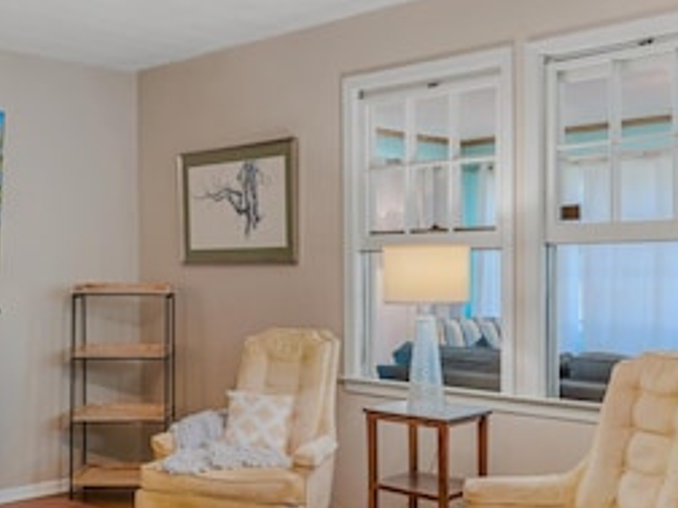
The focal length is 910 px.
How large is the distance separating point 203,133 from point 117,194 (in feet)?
2.32

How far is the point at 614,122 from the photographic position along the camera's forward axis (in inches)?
141

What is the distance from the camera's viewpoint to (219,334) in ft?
16.3

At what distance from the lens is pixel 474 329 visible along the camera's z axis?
4.11 m

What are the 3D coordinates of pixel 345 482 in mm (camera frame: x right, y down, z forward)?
(27, 1101, 4330)

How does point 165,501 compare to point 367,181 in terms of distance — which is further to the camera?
point 367,181

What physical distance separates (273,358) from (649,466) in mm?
1856

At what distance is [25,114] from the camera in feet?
16.3

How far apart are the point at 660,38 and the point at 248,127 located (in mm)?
2179

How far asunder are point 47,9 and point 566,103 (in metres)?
2.38

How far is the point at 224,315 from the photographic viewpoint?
4.95 metres

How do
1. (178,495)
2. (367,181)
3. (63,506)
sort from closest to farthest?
(63,506), (178,495), (367,181)

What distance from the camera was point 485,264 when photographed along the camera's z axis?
399cm

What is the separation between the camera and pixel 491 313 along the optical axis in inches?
158

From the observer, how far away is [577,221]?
3645 mm

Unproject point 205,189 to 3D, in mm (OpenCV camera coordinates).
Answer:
(-746, -353, 5042)

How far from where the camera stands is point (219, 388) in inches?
196

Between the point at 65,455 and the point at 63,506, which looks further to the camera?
the point at 65,455

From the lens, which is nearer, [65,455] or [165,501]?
[165,501]

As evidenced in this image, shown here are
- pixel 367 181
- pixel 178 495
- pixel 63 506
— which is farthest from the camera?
pixel 367 181

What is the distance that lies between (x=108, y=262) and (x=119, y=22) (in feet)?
4.92

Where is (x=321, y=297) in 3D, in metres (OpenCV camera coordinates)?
(-0.09, 0.22, 4.48)

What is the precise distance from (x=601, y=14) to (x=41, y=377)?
342 cm
